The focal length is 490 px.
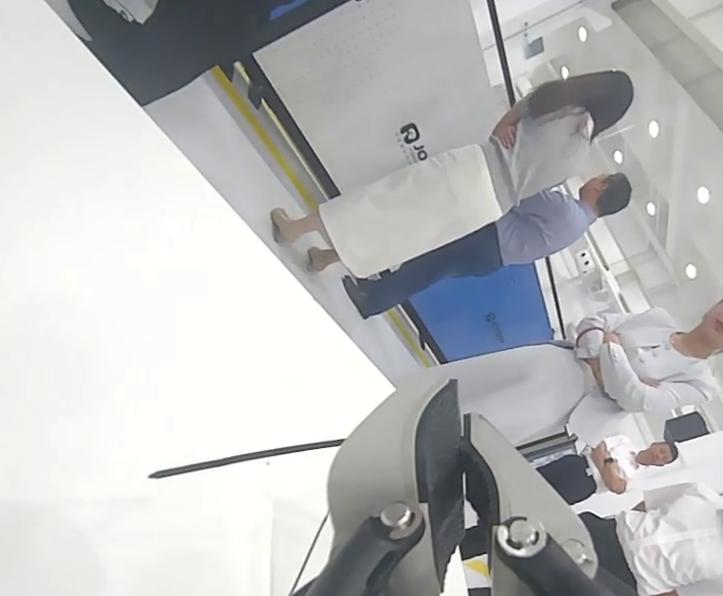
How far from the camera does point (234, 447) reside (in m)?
0.33

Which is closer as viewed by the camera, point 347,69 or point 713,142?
point 347,69

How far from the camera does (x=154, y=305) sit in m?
0.31

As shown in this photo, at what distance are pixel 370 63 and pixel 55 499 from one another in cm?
228.5

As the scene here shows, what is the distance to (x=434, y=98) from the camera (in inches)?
88.80

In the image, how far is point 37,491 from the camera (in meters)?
0.20

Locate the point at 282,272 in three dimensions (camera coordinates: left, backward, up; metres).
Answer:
(0.074, -0.497, 0.021)

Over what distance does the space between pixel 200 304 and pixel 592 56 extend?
5911 mm

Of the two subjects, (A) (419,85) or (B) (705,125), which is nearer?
(A) (419,85)

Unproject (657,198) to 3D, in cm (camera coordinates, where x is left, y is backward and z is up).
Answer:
(-283.5, -446.4, 99.6)

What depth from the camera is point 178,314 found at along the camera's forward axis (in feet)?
1.08

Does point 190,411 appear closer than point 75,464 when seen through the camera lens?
No

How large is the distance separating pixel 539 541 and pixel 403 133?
7.916ft

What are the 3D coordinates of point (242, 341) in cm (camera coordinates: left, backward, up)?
(8.9, -38.5, -3.5)

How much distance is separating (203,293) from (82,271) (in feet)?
0.31

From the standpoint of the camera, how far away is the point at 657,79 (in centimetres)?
426.4

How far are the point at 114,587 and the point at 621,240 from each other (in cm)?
545.7

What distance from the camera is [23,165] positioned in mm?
273

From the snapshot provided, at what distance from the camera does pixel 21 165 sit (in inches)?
10.70

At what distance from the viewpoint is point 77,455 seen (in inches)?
8.85

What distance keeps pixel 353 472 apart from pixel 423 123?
7.775ft

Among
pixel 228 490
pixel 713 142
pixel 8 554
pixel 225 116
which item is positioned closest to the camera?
pixel 8 554

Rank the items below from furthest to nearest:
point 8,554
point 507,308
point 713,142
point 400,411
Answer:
point 713,142 > point 507,308 > point 8,554 > point 400,411
